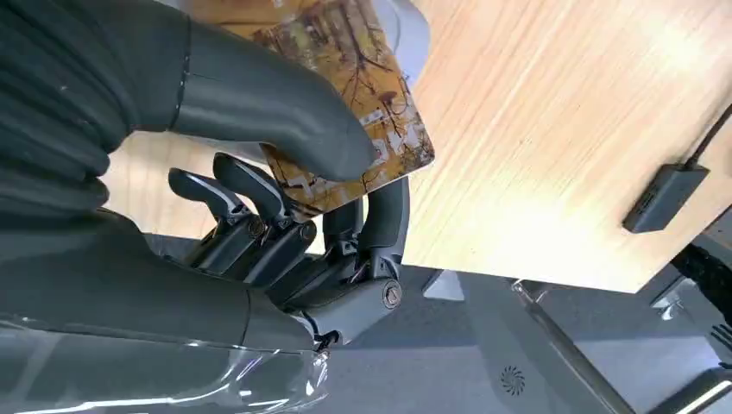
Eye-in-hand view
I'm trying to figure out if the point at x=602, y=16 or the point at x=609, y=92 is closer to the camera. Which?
the point at x=602, y=16
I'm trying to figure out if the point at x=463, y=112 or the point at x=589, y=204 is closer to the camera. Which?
the point at x=463, y=112
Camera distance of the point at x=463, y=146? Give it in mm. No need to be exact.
roughly 240mm
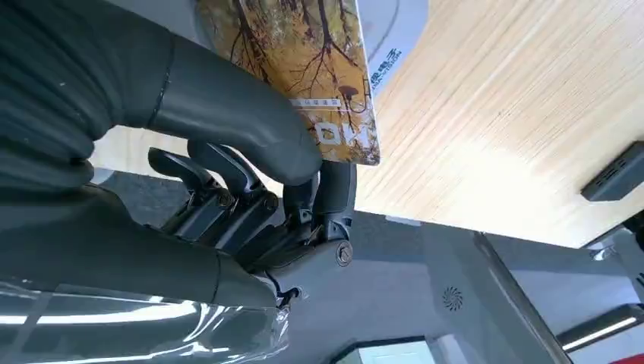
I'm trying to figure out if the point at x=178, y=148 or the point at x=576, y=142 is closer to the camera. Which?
the point at x=178, y=148
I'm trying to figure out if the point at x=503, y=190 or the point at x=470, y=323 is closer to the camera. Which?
the point at x=503, y=190
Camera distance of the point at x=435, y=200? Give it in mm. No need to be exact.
roughly 290mm
